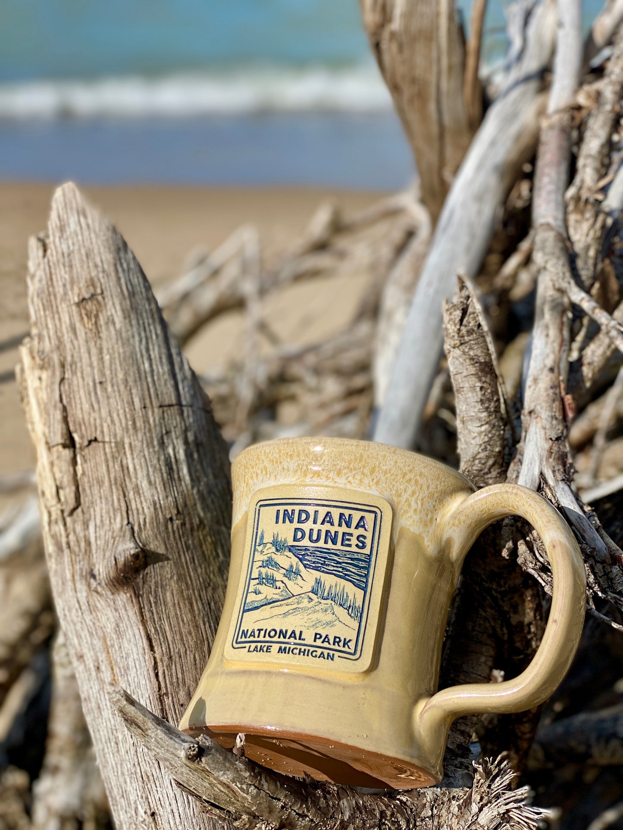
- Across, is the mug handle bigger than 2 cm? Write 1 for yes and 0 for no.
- 1
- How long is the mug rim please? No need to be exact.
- That's around 9 cm.
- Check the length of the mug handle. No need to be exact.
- Around 9 cm, longest side.
